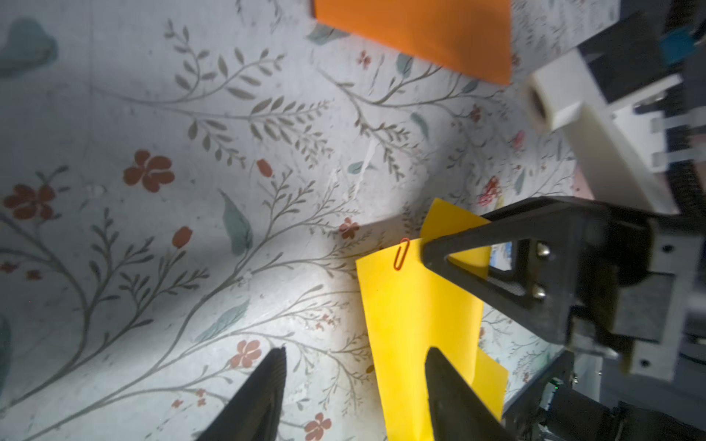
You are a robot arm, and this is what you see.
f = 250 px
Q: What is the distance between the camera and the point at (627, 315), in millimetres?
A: 109 mm.
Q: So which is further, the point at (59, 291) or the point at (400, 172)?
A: The point at (400, 172).
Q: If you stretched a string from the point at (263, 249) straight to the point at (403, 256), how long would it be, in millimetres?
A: 84 mm.
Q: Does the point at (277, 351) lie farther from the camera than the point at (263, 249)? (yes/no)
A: No.
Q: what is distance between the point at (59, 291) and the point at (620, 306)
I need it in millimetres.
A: 232 mm.
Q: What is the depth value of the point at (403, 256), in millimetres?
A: 158 mm.
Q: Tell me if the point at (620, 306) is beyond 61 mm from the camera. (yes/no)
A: Yes.
